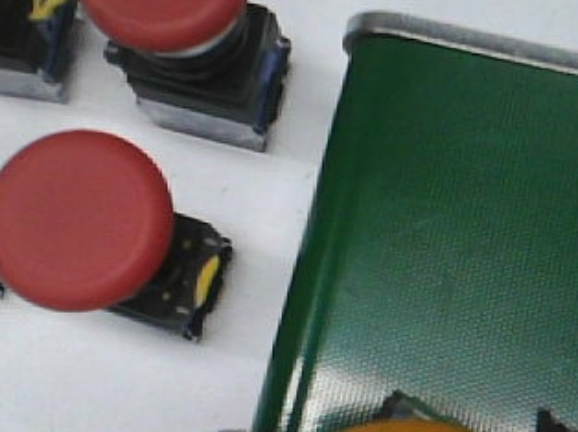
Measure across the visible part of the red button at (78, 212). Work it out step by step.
Real span ~ 3.7 cm
Opposite edges: (78, 131), (78, 309)
Span in pixels = 309 - 131 = 178 px
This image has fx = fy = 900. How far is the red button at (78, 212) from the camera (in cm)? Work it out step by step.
Depth = focal length * real span / span in pixels = 900 * 3.7 / 178 = 18.7 cm
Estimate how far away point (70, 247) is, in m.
0.181
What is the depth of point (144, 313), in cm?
21.6
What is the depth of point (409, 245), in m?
0.189
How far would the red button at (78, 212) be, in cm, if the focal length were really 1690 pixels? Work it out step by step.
Depth = focal length * real span / span in pixels = 1690 * 3.7 / 178 = 35.1 cm
